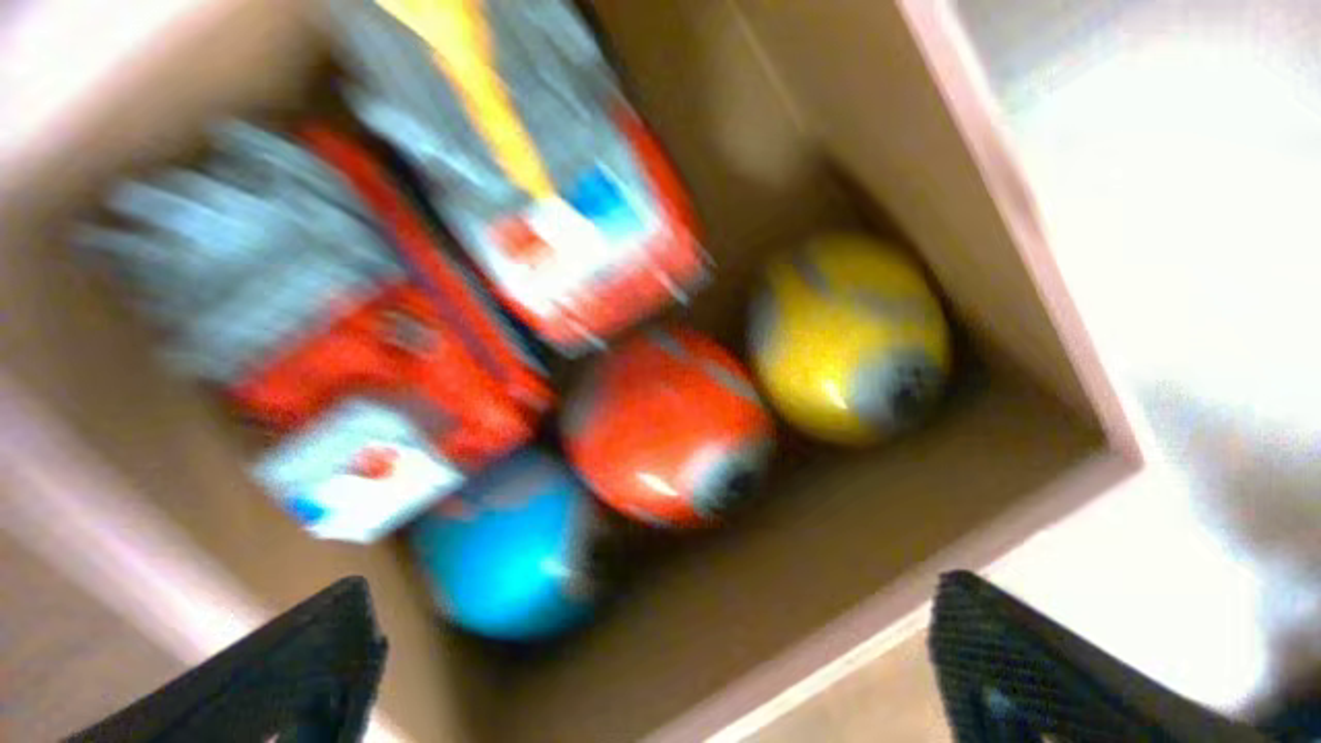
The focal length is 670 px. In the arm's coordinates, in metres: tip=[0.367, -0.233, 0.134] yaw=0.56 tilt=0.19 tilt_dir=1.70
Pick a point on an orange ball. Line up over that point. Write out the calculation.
Orange ball: pixel (667, 426)
Where the gripper would land: (632, 399)
Error right in the picture ≈ 0.010 m
Error up in the picture ≈ -0.007 m
Picture right, in the arm's axes = (cos(yaw), sin(yaw)) = (cos(0.56), sin(0.56)) = (0.847, 0.531)
Picture up, in the arm's axes = (-sin(yaw), cos(yaw)) = (-0.531, 0.847)
Move = error right · picture right + error up · picture up = 0.010 · (0.847, 0.531) + (-0.007) · (-0.531, 0.847) = (0.012, -0.001) m
Target = tip + move = (0.367, -0.233) + (0.012, -0.001) = (0.379, -0.234) m
Length of the move = √(0.012² + (-0.001)²) = 0.012 m
Lined up before the move (within 0.02 m)? 0.012 < 0.02, so yes
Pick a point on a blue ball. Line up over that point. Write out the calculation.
Blue ball: pixel (502, 539)
Where the gripper would land: (632, 399)
Error right in the picture ≈ -0.037 m
Error up in the picture ≈ -0.038 m
Picture right, in the arm's axes = (cos(yaw), sin(yaw)) = (cos(0.56), sin(0.56)) = (0.847, 0.531)
Picture up, in the arm's axes = (-sin(yaw), cos(yaw)) = (-0.531, 0.847)
Move = error right · picture right + error up · picture up = -0.037 · (0.847, 0.531) + (-0.038) · (-0.531, 0.847) = (-0.011, -0.052) m
Target = tip + move = (0.367, -0.233) + (-0.011, -0.052) = (0.356, -0.285) m
Length of the move = √((-0.011)² + (-0.052)²) = 0.053 m
Lined up before the move (within 0.02 m)? 0.053 ≥ 0.02, so no
